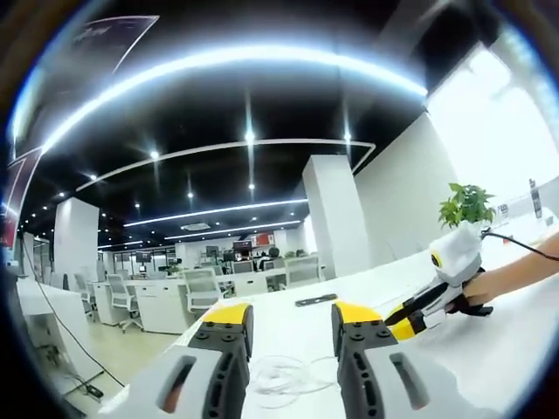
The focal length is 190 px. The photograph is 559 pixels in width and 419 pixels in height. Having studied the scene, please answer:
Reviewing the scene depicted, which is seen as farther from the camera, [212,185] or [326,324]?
[212,185]

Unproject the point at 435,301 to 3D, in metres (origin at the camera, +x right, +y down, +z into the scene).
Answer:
(0.200, 0.111, 0.174)

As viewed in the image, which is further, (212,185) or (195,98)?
(212,185)

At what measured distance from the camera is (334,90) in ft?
6.160

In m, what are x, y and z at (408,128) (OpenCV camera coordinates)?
(1.935, -1.480, 2.249)

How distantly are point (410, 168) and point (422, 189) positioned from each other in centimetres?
40.5

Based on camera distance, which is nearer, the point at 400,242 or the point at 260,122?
the point at 400,242

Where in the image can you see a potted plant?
[465, 205]

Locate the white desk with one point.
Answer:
(488, 350)

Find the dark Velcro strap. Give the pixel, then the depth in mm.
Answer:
(315,300), 582 mm

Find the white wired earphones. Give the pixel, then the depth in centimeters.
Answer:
(284,373), 19.0 centimeters

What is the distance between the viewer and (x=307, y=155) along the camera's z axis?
3.268 metres

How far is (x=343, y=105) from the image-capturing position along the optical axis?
6.961 feet

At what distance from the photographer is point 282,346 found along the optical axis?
0.278 meters

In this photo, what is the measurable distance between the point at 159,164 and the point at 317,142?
2.815 meters

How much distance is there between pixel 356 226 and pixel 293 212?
2542mm

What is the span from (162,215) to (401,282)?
5418mm

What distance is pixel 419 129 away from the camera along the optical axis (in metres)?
2.019

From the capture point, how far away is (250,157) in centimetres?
305.4

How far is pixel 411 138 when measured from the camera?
7.320 ft

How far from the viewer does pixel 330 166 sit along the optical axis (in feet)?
9.802
